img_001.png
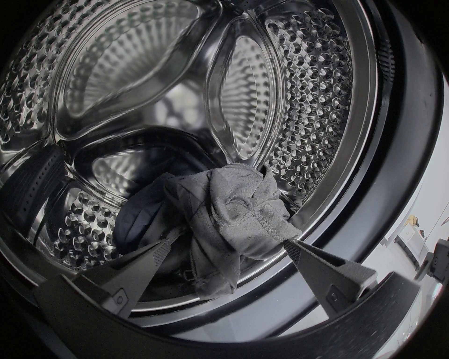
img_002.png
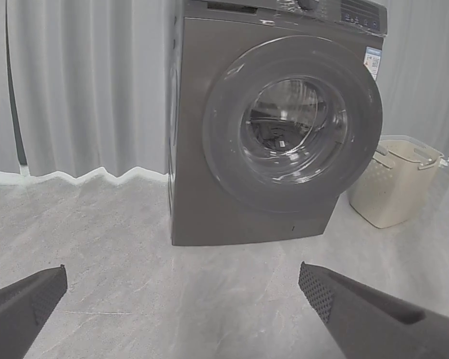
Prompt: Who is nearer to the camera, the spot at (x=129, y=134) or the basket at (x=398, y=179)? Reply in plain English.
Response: The basket at (x=398, y=179) is closer.

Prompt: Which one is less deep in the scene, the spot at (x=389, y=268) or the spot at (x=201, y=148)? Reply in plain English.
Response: I'd say the spot at (x=201, y=148).

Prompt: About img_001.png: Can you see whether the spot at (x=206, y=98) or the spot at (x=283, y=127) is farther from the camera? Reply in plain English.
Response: the spot at (x=283, y=127)

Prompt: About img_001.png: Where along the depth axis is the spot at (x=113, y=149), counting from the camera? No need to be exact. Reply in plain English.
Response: Around 16 centimetres.

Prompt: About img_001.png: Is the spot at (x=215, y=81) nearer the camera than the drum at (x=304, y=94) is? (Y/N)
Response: Y

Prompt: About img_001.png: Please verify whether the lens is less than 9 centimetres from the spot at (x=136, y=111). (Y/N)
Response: N

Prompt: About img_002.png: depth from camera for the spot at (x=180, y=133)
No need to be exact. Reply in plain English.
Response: 63 centimetres or so.

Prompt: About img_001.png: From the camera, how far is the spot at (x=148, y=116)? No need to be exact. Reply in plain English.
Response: 16 centimetres from the camera.

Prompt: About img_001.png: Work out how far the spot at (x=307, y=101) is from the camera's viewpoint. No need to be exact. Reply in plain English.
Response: Close to 21 centimetres.

